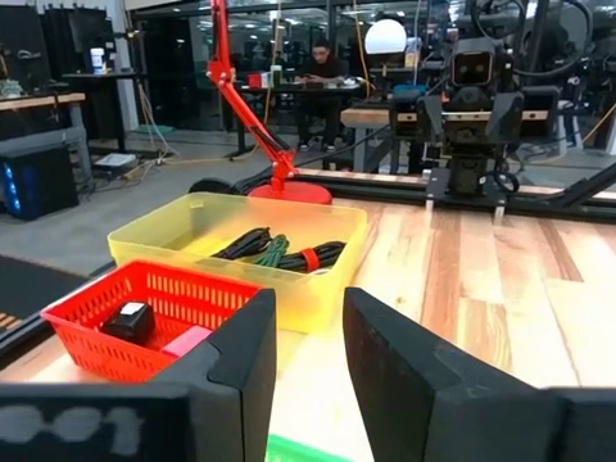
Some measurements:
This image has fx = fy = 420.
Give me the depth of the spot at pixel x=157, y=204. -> 3.26 m
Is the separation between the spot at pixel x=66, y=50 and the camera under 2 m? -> No
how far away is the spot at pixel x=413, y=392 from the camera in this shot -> 0.07 m
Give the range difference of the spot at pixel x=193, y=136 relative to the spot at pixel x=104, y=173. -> 1.38 m
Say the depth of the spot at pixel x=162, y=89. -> 5.19 m
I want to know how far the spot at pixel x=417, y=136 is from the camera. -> 0.56 m
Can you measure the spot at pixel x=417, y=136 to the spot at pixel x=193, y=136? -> 5.19 m
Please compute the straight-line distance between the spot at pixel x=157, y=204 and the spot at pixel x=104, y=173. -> 1.13 m
